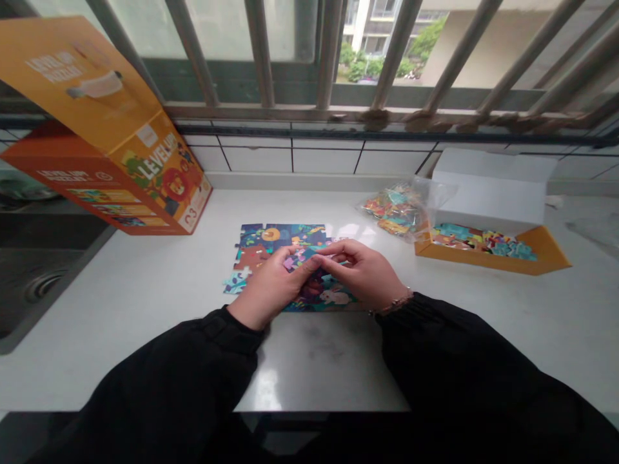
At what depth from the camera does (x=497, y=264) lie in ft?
1.281

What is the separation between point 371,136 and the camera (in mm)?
418

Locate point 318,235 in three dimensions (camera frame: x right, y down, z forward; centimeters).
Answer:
(1.9, 1.1, 43.6)

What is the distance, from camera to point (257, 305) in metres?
0.248

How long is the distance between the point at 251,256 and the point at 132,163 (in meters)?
0.255

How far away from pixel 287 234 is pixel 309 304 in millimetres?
185

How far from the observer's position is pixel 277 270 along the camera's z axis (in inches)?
11.28

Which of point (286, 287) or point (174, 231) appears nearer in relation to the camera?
point (286, 287)

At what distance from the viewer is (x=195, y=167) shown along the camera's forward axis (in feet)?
1.454

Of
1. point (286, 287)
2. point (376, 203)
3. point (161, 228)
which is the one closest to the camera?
point (286, 287)

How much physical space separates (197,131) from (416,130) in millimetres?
428

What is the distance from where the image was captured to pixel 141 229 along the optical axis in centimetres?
39.6

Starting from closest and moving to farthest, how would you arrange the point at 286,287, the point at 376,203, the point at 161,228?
1. the point at 286,287
2. the point at 161,228
3. the point at 376,203

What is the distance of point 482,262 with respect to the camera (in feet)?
1.284

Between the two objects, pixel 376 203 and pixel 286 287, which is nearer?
pixel 286 287

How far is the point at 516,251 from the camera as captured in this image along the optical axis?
0.386m

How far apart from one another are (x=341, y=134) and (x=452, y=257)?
1.262 feet

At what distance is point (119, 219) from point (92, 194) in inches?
3.10

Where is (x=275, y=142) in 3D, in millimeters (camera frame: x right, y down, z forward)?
(-70, -245, 428)

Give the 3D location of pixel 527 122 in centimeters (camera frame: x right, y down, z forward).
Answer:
(40.6, -27.2, 39.3)

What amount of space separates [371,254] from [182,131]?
462 millimetres

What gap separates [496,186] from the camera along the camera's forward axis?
0.429m
